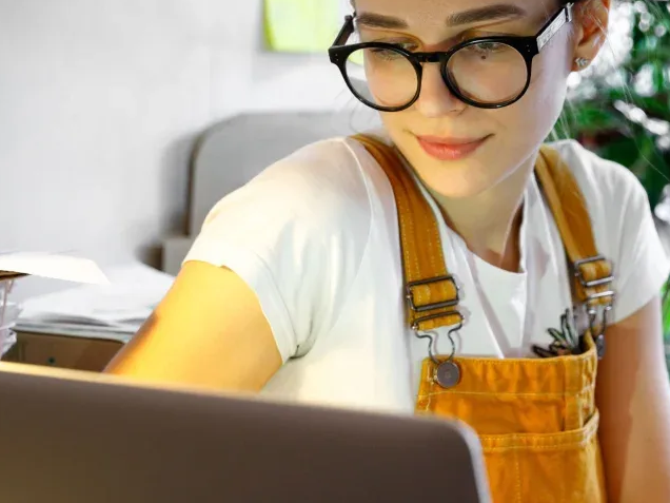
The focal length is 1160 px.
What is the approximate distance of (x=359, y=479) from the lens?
45 cm

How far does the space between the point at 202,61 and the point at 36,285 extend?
491mm

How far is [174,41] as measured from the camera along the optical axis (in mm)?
1655

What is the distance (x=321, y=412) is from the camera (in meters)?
0.45

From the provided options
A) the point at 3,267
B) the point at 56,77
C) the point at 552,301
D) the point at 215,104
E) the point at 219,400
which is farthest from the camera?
the point at 215,104

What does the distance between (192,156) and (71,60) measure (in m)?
0.29

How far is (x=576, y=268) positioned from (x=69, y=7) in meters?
0.73

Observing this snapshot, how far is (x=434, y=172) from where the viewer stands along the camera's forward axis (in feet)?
3.24

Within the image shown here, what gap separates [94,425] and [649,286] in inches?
31.8

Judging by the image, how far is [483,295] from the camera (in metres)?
1.06

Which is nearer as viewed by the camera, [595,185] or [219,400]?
[219,400]

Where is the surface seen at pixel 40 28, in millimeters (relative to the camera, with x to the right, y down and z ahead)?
(-366, -277, 1412)

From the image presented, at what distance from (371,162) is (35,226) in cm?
57

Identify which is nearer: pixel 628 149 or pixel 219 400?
pixel 219 400

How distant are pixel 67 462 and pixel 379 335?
498mm

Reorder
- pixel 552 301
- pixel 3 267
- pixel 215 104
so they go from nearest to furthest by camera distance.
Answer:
pixel 3 267 < pixel 552 301 < pixel 215 104

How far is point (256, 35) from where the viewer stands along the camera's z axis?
1.85 metres

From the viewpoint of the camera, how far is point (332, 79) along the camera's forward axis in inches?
82.4

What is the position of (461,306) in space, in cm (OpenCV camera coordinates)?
(11, 5, 103)

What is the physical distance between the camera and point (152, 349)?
85cm

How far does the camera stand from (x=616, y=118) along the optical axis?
2036mm

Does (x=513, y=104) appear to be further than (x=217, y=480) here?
Yes

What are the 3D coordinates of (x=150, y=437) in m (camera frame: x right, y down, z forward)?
(-0.08, 0.08, 0.47)
